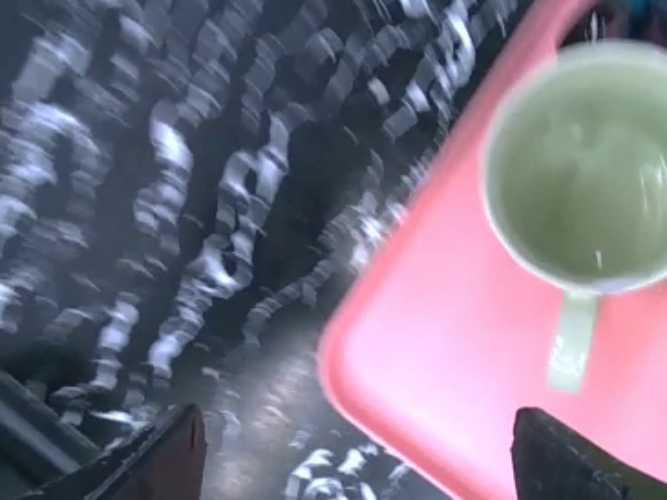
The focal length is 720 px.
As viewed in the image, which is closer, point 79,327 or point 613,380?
point 613,380

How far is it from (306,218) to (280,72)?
0.079 metres

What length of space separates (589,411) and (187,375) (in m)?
0.215

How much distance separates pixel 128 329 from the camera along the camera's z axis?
411 mm

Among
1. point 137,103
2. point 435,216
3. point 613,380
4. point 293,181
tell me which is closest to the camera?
point 613,380

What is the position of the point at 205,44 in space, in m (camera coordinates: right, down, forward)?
(-0.069, -0.111, 0.408)

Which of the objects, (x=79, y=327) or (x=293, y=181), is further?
(x=79, y=327)

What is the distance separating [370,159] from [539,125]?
4.16 inches

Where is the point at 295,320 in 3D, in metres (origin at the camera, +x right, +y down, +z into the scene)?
(-0.020, 0.038, 0.380)

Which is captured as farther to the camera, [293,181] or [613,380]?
[293,181]

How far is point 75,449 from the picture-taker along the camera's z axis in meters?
0.418

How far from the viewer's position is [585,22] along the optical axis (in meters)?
0.284

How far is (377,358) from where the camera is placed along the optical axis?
36.1 centimetres

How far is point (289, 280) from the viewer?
38.3 cm

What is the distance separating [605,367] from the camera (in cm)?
32.6

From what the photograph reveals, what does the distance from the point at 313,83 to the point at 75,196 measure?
6.15 inches

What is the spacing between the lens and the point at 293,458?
37.4 cm

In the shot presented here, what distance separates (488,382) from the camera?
343 mm

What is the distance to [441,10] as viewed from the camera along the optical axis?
14.47 inches

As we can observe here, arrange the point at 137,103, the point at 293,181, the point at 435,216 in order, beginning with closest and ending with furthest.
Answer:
the point at 435,216, the point at 293,181, the point at 137,103

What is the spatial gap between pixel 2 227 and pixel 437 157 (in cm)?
26.7

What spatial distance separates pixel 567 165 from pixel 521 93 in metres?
0.065

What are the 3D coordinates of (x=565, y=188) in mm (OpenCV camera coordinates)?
(101, -26, 310)
